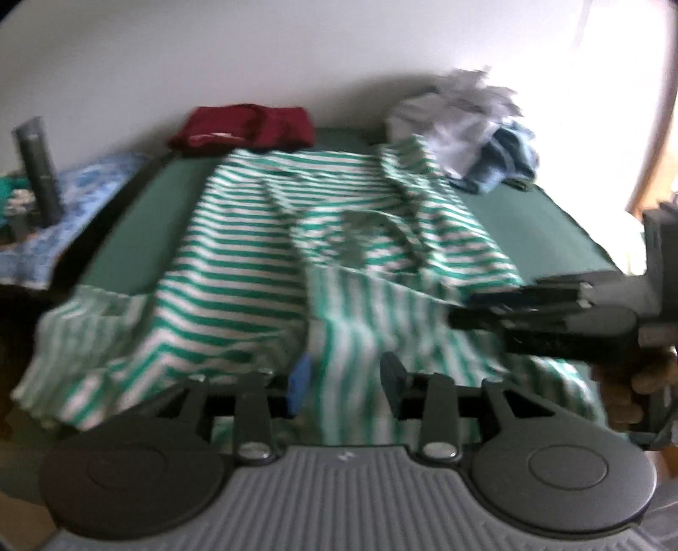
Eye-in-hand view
What distance is point 184,215 from the camera at (cm)? No need to be exact. Tell me briefly.

Roughly 38 centimeters from the viewpoint.

Tell me how far into the scene point 555,417 sits, measured from the camera. In cm, please. No need to be exact. Tell me briefly.

Maybe 6 centimeters.

How far from the camera would you say point 342,36 is (cm)? No need to be exact. Tell me briefly.

56 centimeters from the camera.

depth of point 537,97
In cm, please. No need to be exact. Tell me briefly.

About 68 centimeters.

Taking 35 centimeters as the threshold, is point 545,302 beyond it from the camera? Write 1 for yes and 0 for no.

0

Can you measure point 545,302 to point 537,97 (cm)? No need to be exact. Tell me briefly.

Looks like 83 centimeters.

